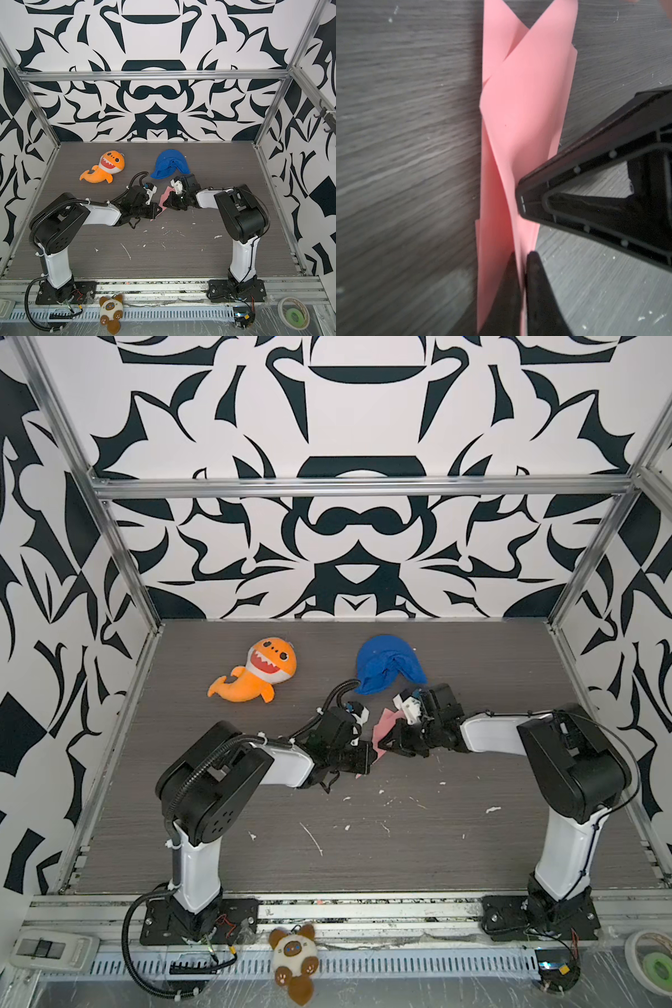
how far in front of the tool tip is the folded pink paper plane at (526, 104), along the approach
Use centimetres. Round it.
5
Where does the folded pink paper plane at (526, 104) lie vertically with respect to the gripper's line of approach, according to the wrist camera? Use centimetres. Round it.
up 6
